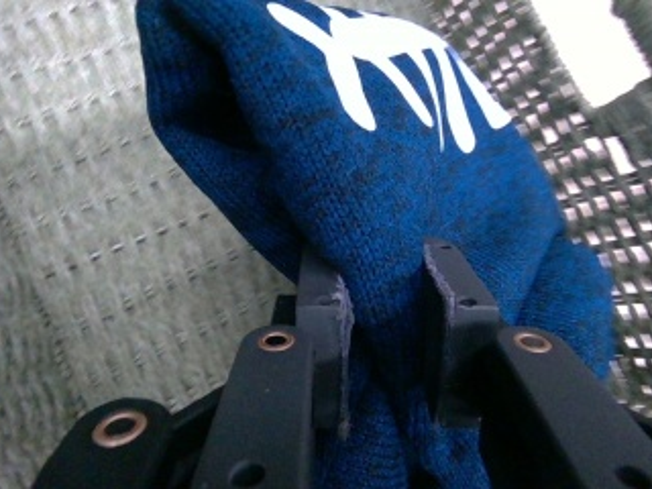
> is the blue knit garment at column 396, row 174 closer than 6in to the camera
Yes.
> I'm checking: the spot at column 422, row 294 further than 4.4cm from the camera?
Yes.
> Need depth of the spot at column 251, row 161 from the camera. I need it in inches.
It's about 4.1in away.
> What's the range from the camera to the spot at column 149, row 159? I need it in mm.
Roughly 224mm from the viewpoint.
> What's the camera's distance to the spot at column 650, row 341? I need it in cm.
Somewhere near 20.8cm.
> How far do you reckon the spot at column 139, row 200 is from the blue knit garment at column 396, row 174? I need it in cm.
roughly 16.3cm
